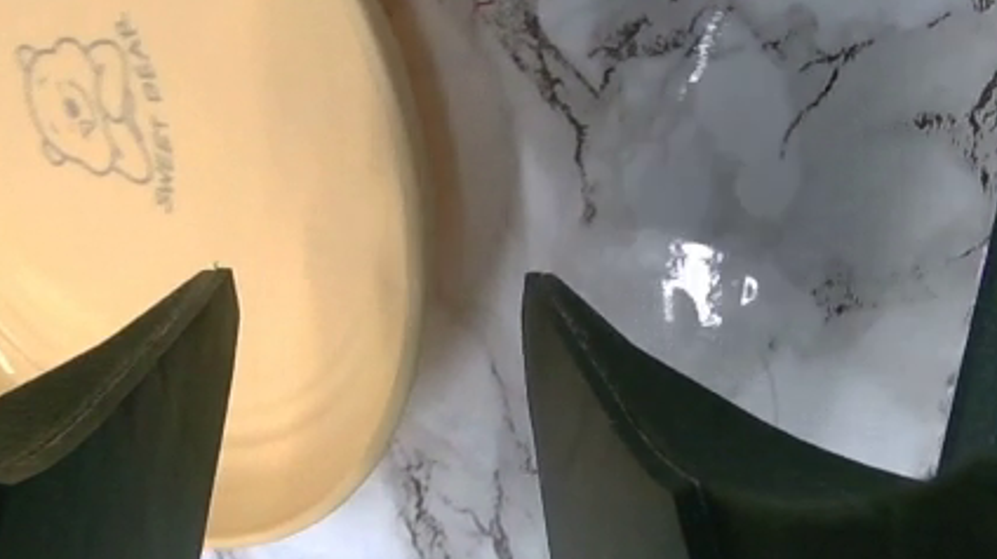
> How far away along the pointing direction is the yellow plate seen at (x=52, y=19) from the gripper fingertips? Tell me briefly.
Looks like 3.2 in.
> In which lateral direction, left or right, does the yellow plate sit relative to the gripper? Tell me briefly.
It's left for the yellow plate.
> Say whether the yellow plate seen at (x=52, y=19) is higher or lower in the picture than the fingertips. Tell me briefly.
The yellow plate seen at (x=52, y=19) is higher in the picture.
